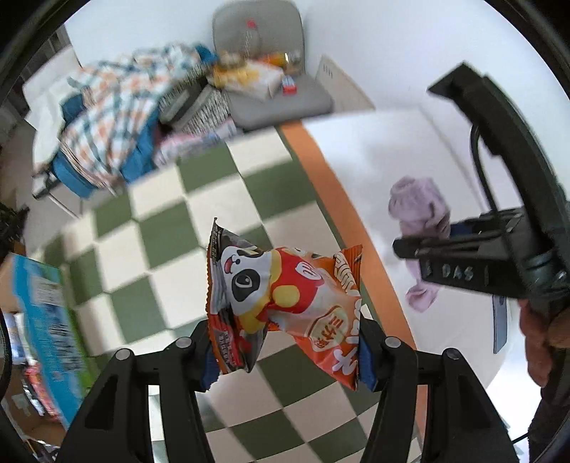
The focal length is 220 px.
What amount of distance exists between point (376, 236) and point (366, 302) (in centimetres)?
9.6

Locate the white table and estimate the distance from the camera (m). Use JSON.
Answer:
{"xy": [374, 157], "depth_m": 0.329}

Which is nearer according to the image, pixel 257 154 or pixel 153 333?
pixel 153 333

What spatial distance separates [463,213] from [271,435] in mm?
531

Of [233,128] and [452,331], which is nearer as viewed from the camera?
[452,331]

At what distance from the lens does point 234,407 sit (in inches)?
8.40

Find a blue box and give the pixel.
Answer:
(46, 321)

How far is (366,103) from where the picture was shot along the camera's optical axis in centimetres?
63.9

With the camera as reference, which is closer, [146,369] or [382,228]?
[146,369]

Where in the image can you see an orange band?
(331, 178)

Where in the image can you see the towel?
(417,214)

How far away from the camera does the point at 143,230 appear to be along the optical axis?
24.4cm

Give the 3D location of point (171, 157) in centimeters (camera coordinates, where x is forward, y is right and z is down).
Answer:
(69.5, -43.6, -33.6)

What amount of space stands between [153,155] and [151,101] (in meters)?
0.209

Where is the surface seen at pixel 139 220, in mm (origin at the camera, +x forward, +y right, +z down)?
(246, -199, -36)

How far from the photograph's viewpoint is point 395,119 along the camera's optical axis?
0.371 metres

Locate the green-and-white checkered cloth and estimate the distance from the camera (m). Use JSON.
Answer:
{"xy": [171, 228], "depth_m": 0.251}

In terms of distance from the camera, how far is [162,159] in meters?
0.675

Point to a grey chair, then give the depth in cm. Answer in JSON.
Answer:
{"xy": [297, 108], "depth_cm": 70.6}

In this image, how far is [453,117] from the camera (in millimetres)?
377

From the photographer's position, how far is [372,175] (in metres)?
0.318

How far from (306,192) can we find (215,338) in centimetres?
24.3

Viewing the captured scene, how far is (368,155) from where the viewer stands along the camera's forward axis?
1.072ft
